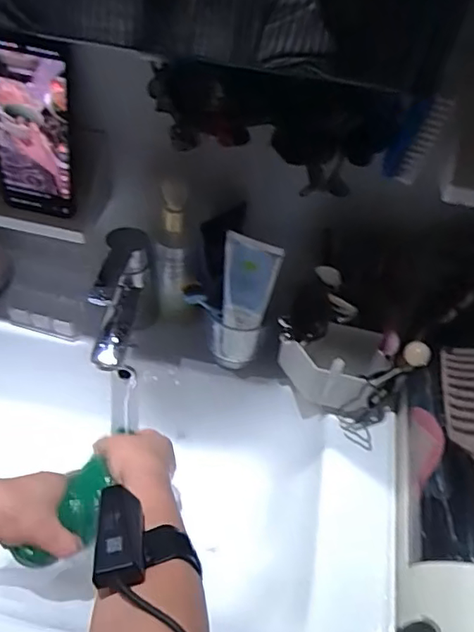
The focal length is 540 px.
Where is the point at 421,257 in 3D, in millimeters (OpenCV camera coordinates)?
(191, -59, 577)

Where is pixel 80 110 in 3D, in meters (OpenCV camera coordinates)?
(-0.149, -0.195, 0.524)

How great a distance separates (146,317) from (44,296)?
0.12 metres

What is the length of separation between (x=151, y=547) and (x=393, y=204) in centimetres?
37.3

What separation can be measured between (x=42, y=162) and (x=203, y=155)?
0.18 metres

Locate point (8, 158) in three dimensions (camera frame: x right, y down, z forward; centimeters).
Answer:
(-23.2, -15.9, 55.0)

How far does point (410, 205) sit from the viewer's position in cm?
52.8

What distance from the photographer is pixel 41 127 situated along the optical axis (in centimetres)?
52.0

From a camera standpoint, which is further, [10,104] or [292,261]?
[292,261]

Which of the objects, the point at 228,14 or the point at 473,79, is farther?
the point at 228,14

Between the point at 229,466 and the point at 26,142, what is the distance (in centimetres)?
44.7

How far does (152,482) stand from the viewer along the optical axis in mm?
479

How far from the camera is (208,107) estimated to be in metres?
0.43

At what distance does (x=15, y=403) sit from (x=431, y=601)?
53.3cm

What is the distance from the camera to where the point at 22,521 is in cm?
43.2

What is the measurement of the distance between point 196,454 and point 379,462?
0.807ft

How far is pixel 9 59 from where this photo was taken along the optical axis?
19.38 inches

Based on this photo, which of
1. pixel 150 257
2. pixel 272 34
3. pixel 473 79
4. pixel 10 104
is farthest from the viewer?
pixel 272 34

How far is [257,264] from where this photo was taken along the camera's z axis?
514mm

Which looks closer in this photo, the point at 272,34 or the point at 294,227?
the point at 294,227

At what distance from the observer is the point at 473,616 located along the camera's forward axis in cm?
41.7

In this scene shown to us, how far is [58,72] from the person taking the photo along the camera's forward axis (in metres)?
0.49

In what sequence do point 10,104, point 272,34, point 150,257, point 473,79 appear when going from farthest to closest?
point 272,34, point 150,257, point 10,104, point 473,79
